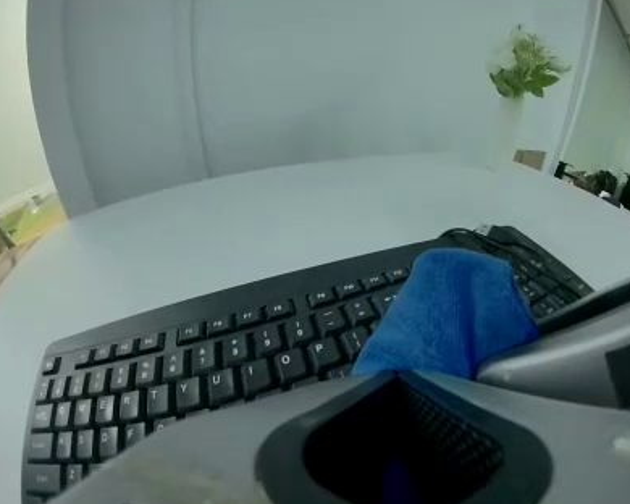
<question>The small plant at (527, 71) or the point at (330, 277): which one is farther away from the camera?</question>
<answer>the small plant at (527, 71)</answer>
<question>depth of the keyboard at (191, 369)
Measure in cm. Round it.</question>
<answer>13 cm</answer>
<question>Does the point at (275, 302) lie beyond 7 cm of the camera?</question>
<answer>yes</answer>
<question>From where this photo was taken, how far away is the point at (193, 304)? Measure in cm. Round it.</question>
<answer>17 cm</answer>
<question>Need depth of the point at (335, 28) from the camera. Measure in cm. Round it.</question>
<answer>46 cm</answer>
<question>Depth of the point at (587, 163) from the viewer? Measure in cm. Round it.</question>
<answer>154 cm</answer>
